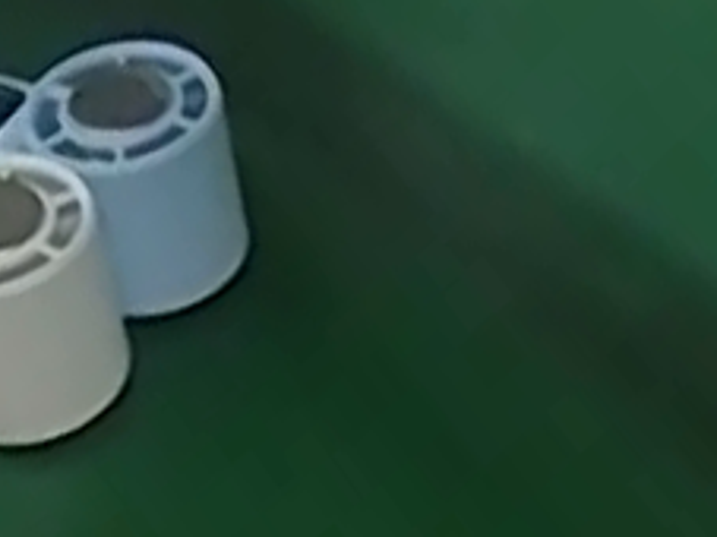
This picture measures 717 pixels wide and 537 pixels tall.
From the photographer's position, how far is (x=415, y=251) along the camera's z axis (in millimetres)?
635

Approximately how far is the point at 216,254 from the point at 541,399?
139mm

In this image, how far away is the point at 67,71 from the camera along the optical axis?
534 mm

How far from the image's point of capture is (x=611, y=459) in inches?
25.07

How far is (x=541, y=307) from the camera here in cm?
64.2

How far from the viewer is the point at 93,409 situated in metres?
0.512

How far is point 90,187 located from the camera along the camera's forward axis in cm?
50.7

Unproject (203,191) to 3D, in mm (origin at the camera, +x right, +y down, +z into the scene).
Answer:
(-41, -21, 528)

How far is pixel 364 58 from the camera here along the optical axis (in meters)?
0.679

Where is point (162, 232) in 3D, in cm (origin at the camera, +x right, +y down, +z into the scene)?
(-5.2, -1.0, 52.8)

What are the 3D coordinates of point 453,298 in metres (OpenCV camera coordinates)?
(0.029, 0.009, 0.634)

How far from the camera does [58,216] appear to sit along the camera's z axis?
49.4cm

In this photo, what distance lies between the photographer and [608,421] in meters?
0.640
